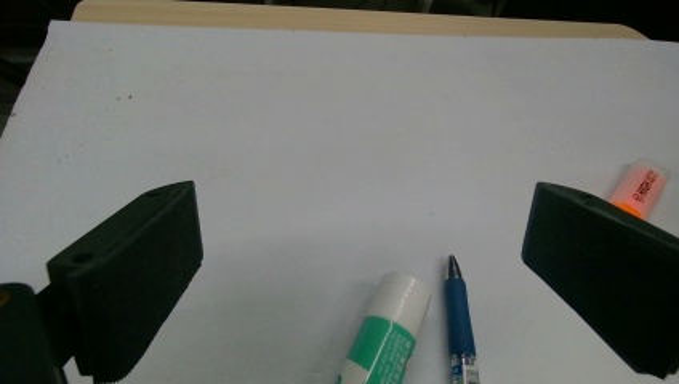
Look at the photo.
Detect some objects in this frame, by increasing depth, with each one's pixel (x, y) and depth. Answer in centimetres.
- green white glue stick: [380, 352]; 14.3 cm
- blue pen: [462, 346]; 16.5 cm
- orange highlighter: [644, 181]; 25.8 cm

